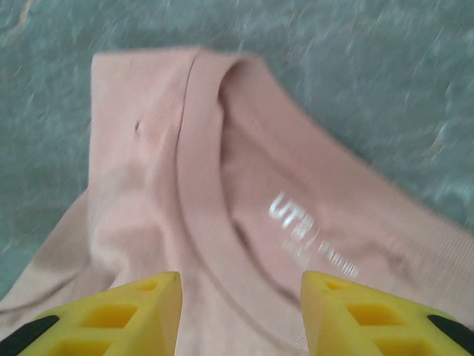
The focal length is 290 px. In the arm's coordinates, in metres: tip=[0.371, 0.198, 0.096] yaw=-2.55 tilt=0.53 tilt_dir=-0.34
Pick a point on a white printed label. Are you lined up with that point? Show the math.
White printed label: pixel (296, 219)
Spot straight below the gripper: (281, 238)
Offset right in the image: about 0.008 m
Offset up in the image: about 0.010 m
Image right, in the arm's axes = (cos(yaw), sin(yaw)) = (cos(-2.55), sin(-2.55)) = (-0.830, -0.558)
Image up, in the arm's axes = (-sin(yaw), cos(yaw)) = (0.558, -0.830)
Move = offset right * image right + offset up * image up = 0.008 * (-0.830, -0.558) + 0.010 * (0.558, -0.830) = (-0.001, -0.013) m
Goal = tip + move = (0.371, 0.198) + (-0.001, -0.013) = (0.370, 0.185) m
Length of the move = sqrt((-0.001)^2 + (-0.013)^2) = 0.013 m
Lined up (within 0.02 m)? 0.013 < 0.02, so yes
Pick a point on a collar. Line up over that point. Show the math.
Collar: pixel (201, 193)
Spot straight below the gripper: (281, 238)
Offset right in the image: about -0.042 m
Offset up in the image: about 0.023 m
Image right, in the arm's axes = (cos(yaw), sin(yaw)) = (cos(-2.55), sin(-2.55)) = (-0.830, -0.558)
Image up, in the arm's axes = (-sin(yaw), cos(yaw)) = (0.558, -0.830)
Move = offset right * image right + offset up * image up = -0.042 * (-0.830, -0.558) + 0.023 * (0.558, -0.830) = (0.048, 0.004) m
Goal = tip + move = (0.371, 0.198) + (0.048, 0.004) = (0.419, 0.202) m
Length of the move = sqrt(0.048^2 + 0.004^2) = 0.048 m
Lined up before moving (within 0.02 m)? 0.048 >= 0.02, so no
